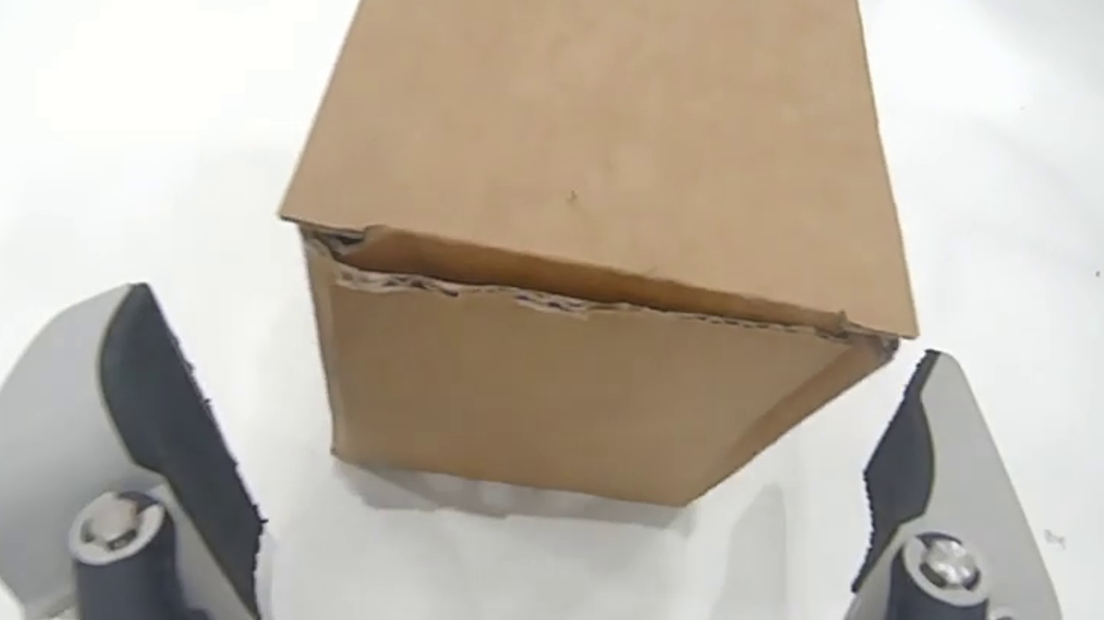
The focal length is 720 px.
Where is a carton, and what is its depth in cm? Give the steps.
Position in the image: (598, 194)
Opposite edges: (306, 141), (909, 285)
Size in the image = sqrt((909 - 306)^2 + (285 - 141)^2) = 620 px
True size ≈ 8.1 cm
Distance = focal length * true size / size in the image = 720 * 8.1 / 620 = 9.4 cm
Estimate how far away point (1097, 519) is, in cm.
17.8
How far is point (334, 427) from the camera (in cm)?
14.3
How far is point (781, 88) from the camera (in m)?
0.109
